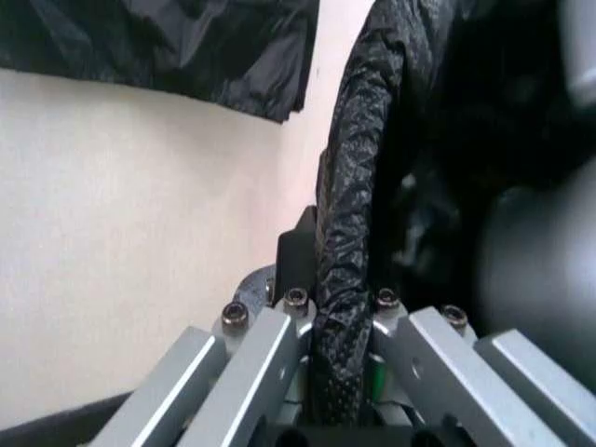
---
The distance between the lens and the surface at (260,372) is 6.9 centimeters.
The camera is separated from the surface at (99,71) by 30.7 centimeters.
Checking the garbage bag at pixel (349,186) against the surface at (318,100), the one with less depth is the garbage bag at pixel (349,186).
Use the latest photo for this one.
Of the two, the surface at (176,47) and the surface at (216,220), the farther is the surface at (216,220).
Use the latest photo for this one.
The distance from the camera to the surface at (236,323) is 9.0 centimeters.
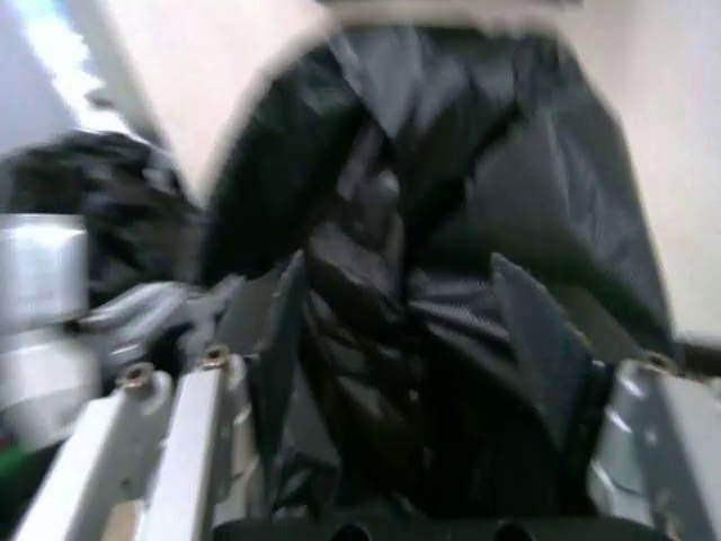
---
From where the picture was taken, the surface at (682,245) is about 40.7 centimeters away.
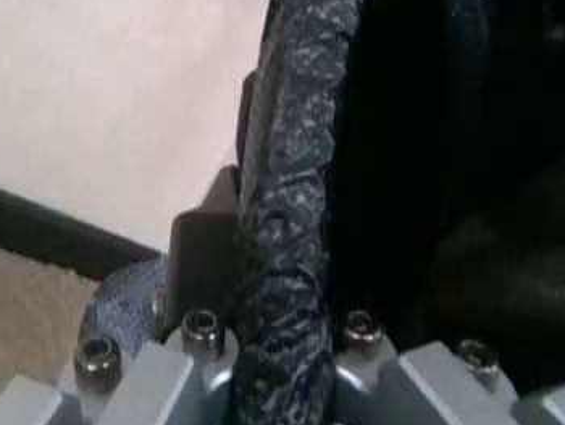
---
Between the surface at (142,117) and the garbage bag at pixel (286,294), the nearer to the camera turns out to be the garbage bag at pixel (286,294).
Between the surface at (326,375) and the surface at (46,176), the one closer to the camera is the surface at (326,375).
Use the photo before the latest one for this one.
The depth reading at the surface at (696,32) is 30.3 centimeters.
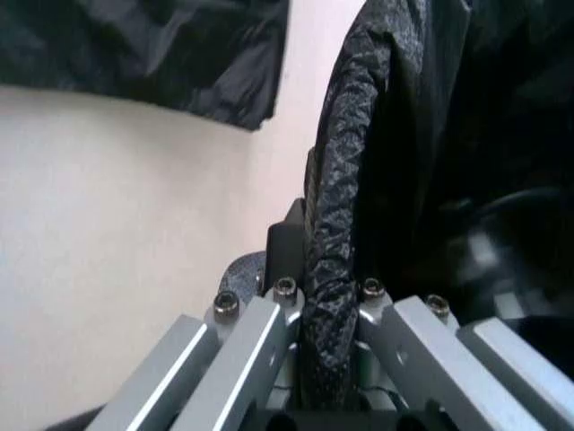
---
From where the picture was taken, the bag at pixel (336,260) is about 9.2 centimeters away.
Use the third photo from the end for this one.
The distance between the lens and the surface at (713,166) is 35.2 centimeters.
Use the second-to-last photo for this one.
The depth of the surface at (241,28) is 41.1 centimeters.
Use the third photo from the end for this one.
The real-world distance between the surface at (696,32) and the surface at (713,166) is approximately 10.9 centimeters.
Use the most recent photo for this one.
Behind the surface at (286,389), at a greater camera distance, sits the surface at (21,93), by 18.4 centimeters.
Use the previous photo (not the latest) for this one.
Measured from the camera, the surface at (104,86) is 39.8 centimeters away.
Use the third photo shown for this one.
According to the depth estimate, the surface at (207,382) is 9.1 centimeters from the camera.
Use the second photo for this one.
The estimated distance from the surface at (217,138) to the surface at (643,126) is 59.5 centimeters.
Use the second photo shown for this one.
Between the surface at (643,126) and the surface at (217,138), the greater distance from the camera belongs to the surface at (217,138).
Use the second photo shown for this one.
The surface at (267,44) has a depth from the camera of 48.5 centimeters.
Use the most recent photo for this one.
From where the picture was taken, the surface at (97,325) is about 38.9 centimeters away.
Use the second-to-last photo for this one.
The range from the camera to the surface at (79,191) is 46.0 centimeters.
